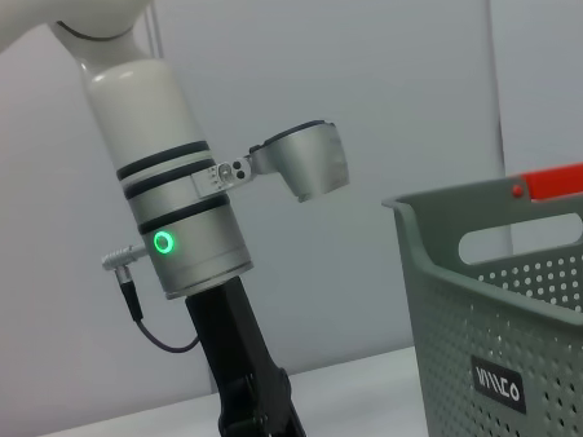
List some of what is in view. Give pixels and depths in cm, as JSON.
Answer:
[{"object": "storage bin", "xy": [572, 354], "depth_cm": 35.0}]

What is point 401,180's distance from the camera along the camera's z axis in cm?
86.0

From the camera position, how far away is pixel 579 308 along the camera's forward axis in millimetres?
629

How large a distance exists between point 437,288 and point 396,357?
0.37 metres

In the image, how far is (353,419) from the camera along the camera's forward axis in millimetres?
691

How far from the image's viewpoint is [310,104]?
828 millimetres

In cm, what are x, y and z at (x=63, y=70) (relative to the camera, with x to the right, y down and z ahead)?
(-21.6, -14.2, 77.4)

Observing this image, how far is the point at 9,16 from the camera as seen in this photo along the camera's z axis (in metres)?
0.44

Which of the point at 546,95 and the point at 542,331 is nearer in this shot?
the point at 542,331

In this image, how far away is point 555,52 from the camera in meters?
0.76

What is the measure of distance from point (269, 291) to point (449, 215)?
29.6 centimetres

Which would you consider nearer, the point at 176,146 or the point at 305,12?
the point at 176,146

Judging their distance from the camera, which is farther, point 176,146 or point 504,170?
point 504,170

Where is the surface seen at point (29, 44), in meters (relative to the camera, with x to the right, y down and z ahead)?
(-0.246, -0.164, 0.765)

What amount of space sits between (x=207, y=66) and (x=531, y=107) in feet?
1.11

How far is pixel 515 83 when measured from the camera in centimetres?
83.3

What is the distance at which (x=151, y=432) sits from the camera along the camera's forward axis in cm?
74.1

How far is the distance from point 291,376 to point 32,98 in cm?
38.0
